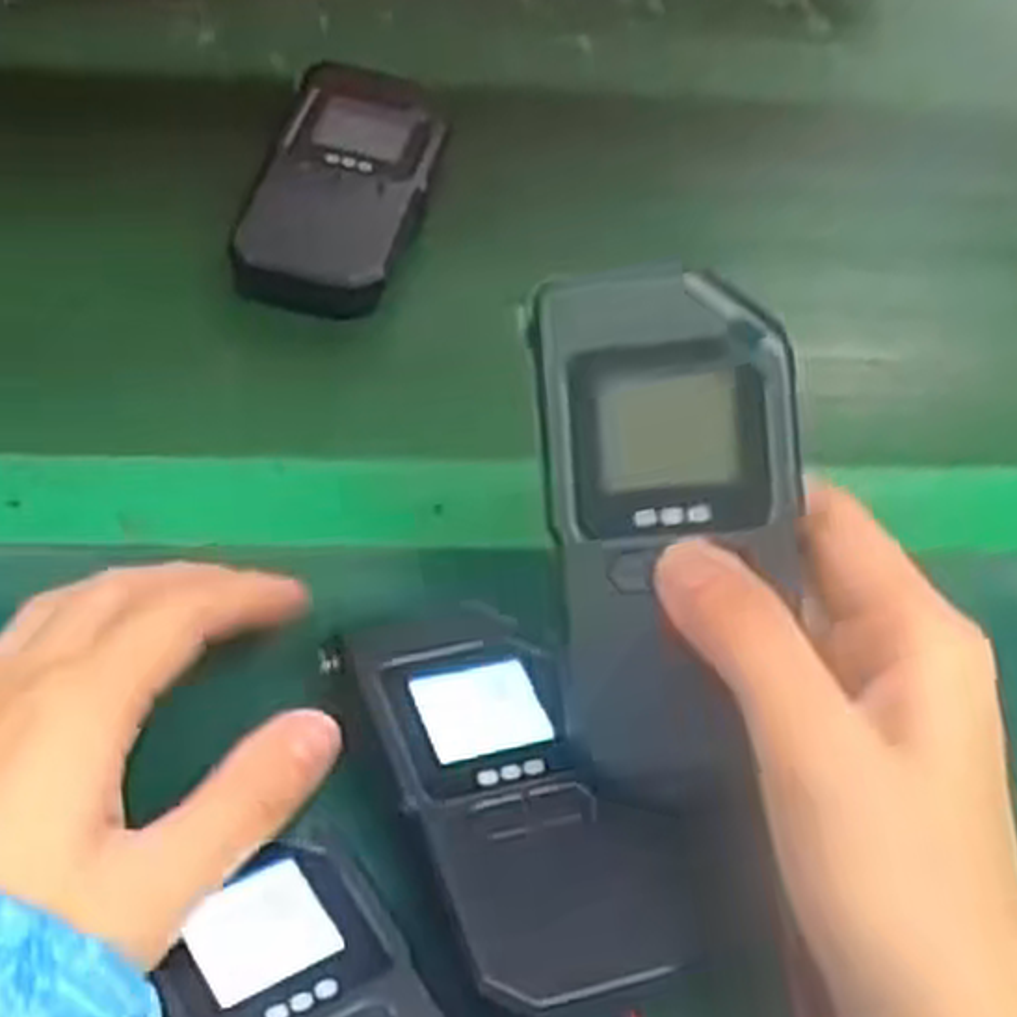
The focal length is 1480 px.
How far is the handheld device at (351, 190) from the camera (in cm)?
52.4
